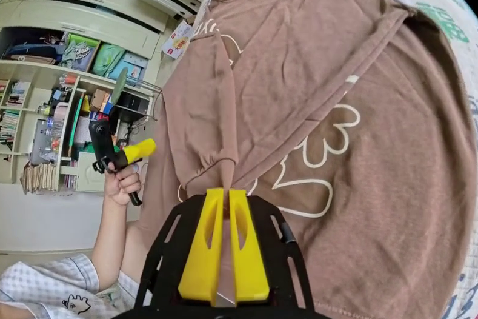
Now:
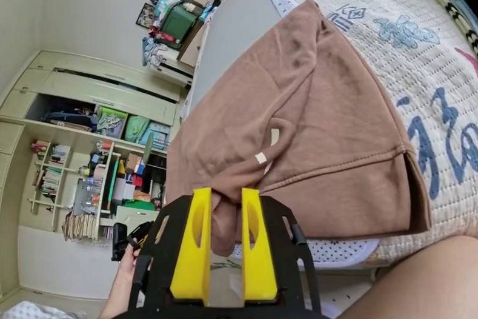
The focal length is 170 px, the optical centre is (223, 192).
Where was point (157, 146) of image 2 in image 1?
[129, 82]
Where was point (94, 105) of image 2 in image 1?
[62, 33]
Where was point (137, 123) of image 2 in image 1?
[110, 53]
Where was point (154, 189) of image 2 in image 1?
[120, 129]
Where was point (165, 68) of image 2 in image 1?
out of view
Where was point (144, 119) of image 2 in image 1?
[118, 49]
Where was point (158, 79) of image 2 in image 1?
[144, 4]
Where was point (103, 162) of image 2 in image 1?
[66, 99]
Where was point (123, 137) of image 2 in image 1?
[91, 69]
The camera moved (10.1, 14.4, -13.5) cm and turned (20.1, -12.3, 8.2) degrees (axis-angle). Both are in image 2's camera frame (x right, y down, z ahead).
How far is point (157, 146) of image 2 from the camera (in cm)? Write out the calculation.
In image 1: (129, 82)
Lens distortion: too large to triangulate
Depth by eye ~ 224.5 cm
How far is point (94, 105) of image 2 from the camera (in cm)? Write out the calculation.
In image 1: (62, 33)
Lens distortion: too large to triangulate
Depth by eye ~ 170.4 cm
